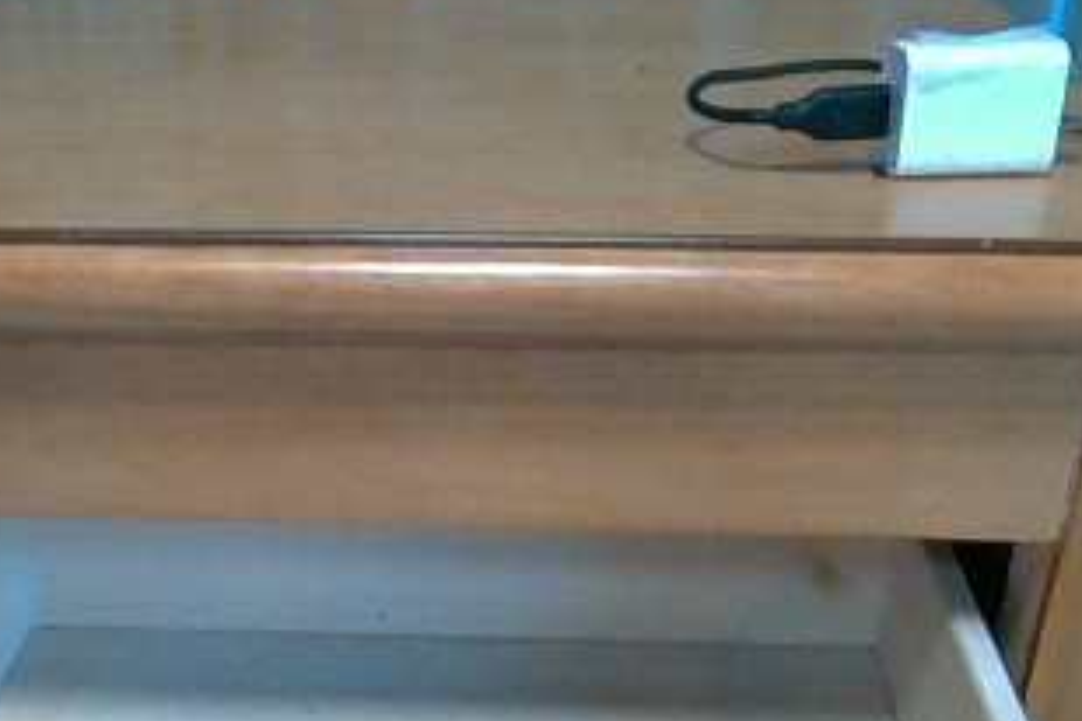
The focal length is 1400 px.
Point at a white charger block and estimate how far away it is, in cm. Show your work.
Position in the image: (975, 96)
Opposite edges: (889, 105), (1061, 100)
Size in pixels = √((1061 - 889)² + (105 - 100)²) = 172 px
Actual size ≈ 4.9 cm
Depth = focal length · actual size / size in pixels = 1400 · 4.9 / 172 = 39.9 cm
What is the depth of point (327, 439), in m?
0.397
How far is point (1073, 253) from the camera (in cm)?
35.6
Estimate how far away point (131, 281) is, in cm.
36.6
